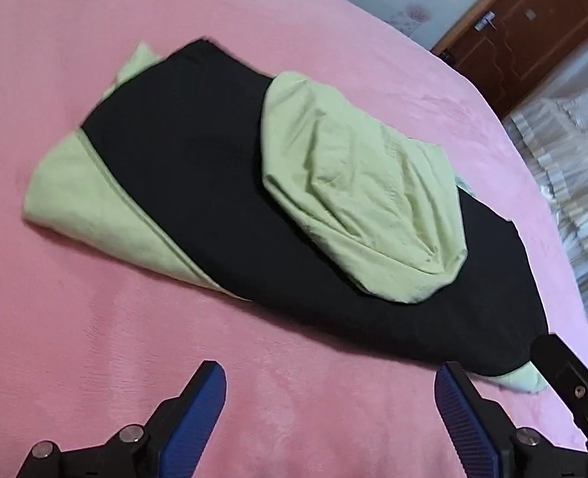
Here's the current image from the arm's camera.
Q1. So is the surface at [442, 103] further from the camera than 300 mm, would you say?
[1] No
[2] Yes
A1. [2] Yes

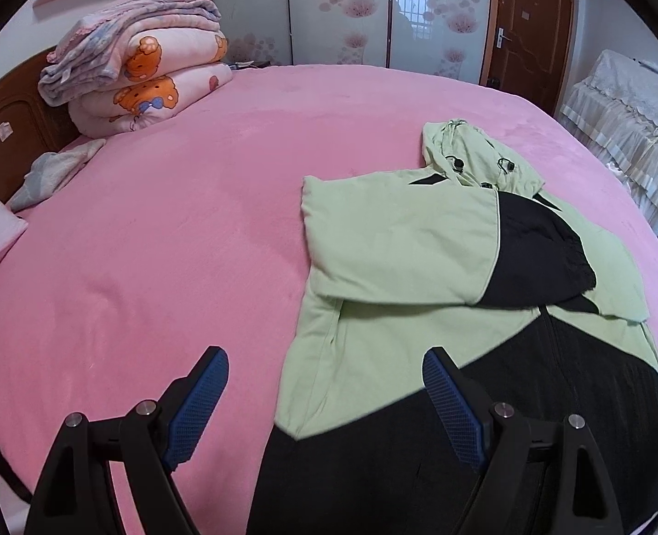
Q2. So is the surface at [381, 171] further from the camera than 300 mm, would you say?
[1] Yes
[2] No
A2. [1] Yes

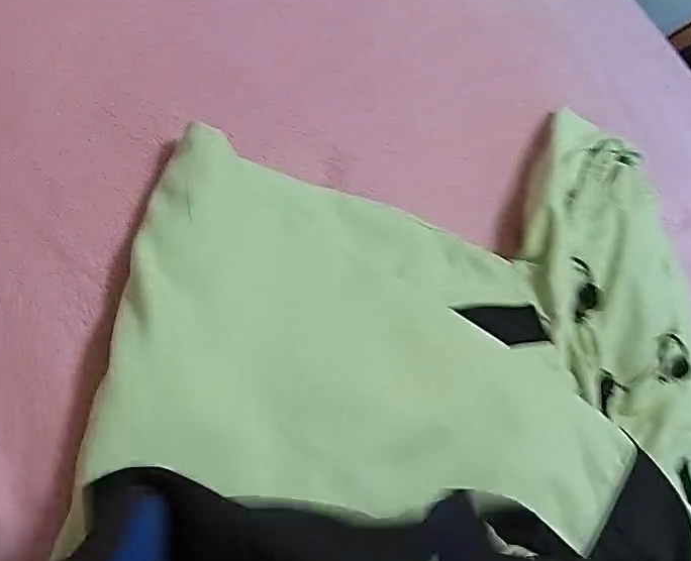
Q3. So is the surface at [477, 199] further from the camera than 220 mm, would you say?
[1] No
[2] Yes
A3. [2] Yes

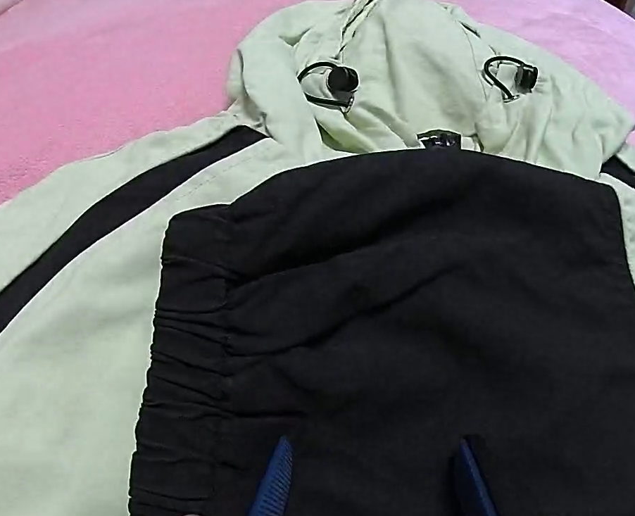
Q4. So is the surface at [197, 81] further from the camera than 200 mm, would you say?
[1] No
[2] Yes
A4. [2] Yes

